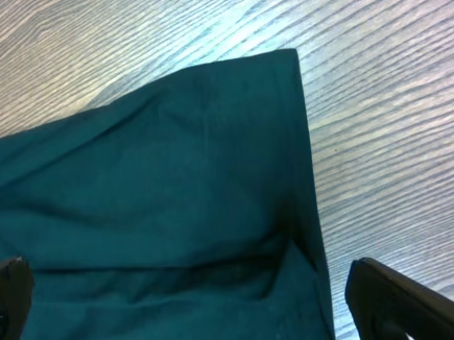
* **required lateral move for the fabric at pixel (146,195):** Left
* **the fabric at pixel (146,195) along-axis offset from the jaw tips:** 8.1 in
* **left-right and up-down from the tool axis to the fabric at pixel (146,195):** Left 1.7 in / down 4.1 in
